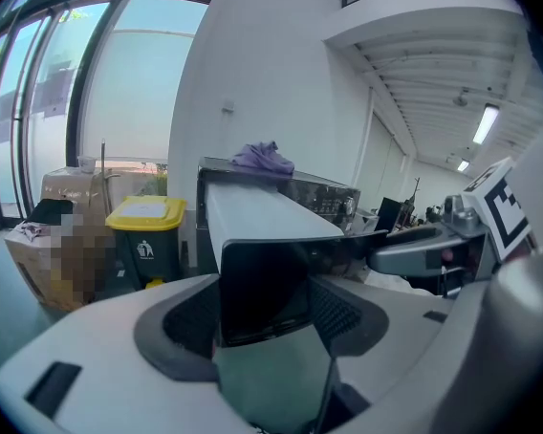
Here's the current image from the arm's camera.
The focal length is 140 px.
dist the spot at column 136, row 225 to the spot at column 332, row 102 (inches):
78.0
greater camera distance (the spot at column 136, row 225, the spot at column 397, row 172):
spot at column 397, row 172
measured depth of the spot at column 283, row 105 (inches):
40.3
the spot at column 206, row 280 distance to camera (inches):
3.1
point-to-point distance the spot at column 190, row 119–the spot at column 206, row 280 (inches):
42.4
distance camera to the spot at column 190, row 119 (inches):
29.4
